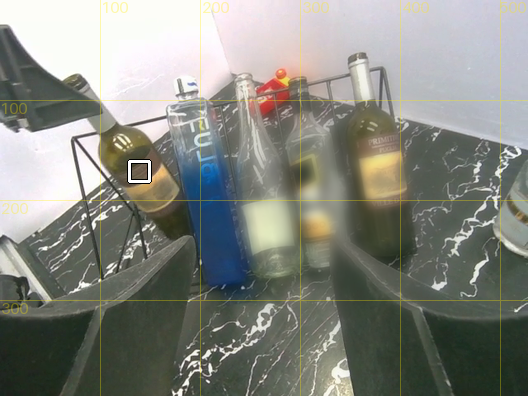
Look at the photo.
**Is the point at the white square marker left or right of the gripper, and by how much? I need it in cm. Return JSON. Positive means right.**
{"right_cm": -17.1}

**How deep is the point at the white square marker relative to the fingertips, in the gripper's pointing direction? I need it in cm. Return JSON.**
{"result_cm": 23.5}

